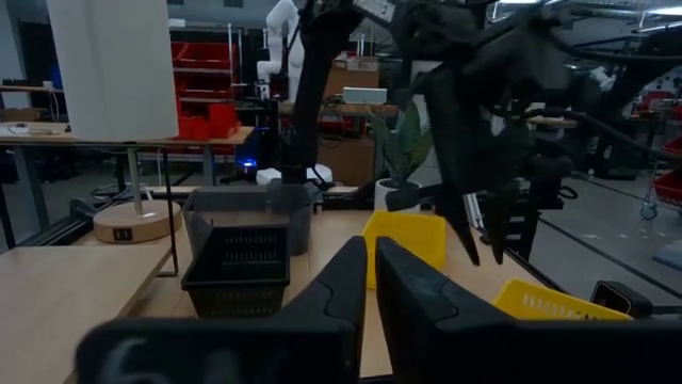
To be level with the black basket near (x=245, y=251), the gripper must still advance 13.8 in.
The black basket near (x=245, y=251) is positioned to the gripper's left.
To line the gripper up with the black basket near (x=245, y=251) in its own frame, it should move 6.1 in left and 7.6 in down.
